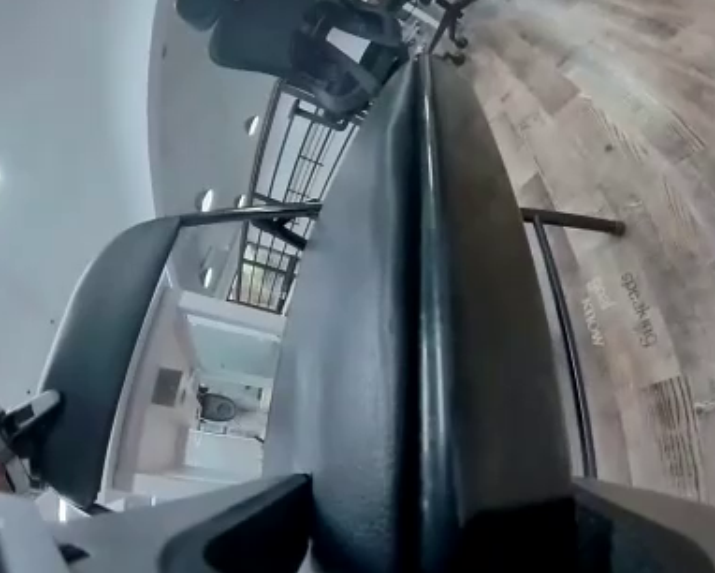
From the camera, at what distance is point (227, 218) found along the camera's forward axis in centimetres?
47.7

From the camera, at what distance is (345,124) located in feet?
4.528

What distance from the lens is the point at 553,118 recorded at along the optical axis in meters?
0.573

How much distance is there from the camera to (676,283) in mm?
240

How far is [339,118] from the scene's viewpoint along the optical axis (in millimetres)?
1346

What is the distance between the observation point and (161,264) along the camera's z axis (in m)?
0.428

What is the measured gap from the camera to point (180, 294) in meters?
0.798

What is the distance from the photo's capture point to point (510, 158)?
687mm
